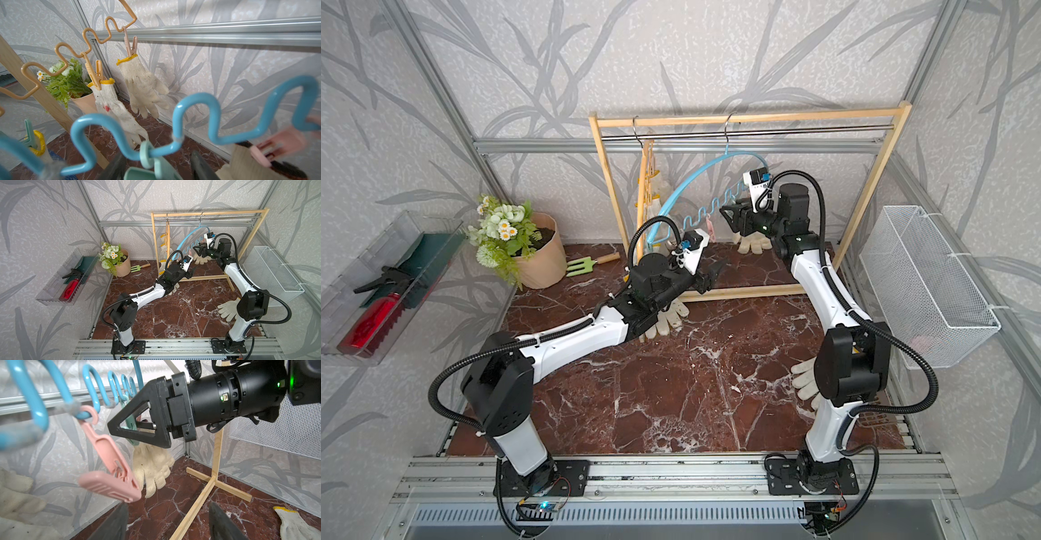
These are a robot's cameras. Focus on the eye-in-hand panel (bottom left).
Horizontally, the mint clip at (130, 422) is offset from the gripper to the left.
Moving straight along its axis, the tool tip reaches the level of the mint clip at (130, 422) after 9.7 cm.
